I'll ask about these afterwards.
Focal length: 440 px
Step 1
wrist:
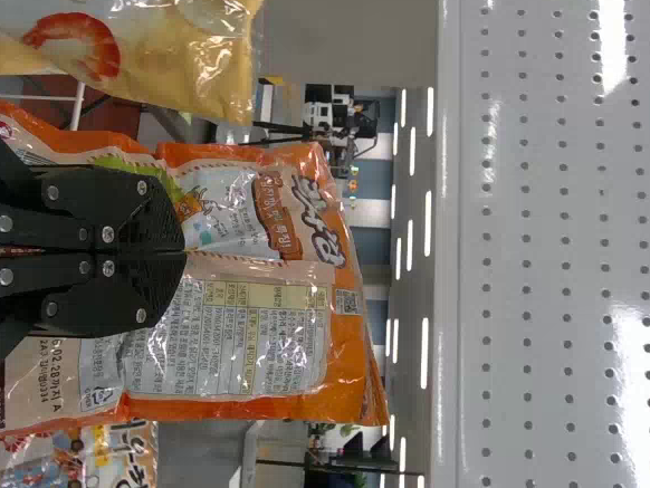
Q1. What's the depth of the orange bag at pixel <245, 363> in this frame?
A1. 16.4 cm.

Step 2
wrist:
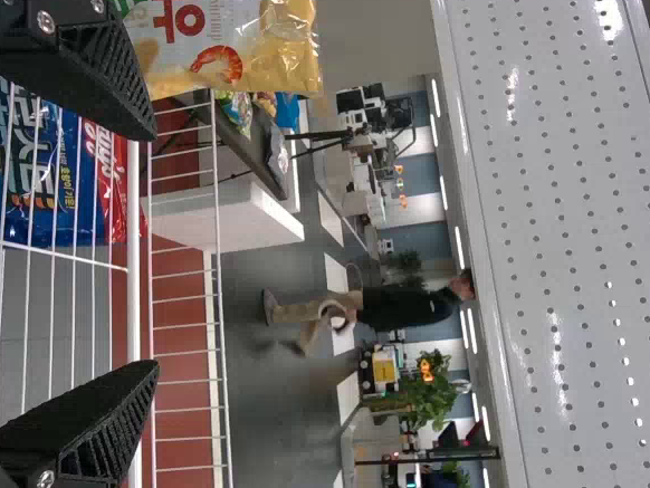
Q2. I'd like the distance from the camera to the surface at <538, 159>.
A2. 39.8 cm.

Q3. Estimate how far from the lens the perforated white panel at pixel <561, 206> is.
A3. 38.7 cm.

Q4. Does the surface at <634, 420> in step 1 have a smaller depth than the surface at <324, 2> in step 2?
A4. Yes.

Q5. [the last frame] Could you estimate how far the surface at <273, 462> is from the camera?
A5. 332.7 cm.

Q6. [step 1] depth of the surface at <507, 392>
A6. 25.5 cm.

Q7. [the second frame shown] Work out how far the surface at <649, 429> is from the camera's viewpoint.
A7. 33.9 cm.

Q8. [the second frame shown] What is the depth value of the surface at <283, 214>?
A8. 217.8 cm.

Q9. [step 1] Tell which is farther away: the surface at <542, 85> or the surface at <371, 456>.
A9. The surface at <371, 456>.

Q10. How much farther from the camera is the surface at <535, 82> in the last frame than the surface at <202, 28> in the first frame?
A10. 16.0 cm.

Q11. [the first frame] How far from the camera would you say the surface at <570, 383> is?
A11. 25.6 cm.

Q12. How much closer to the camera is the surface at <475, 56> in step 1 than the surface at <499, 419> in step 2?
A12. 6.7 cm.

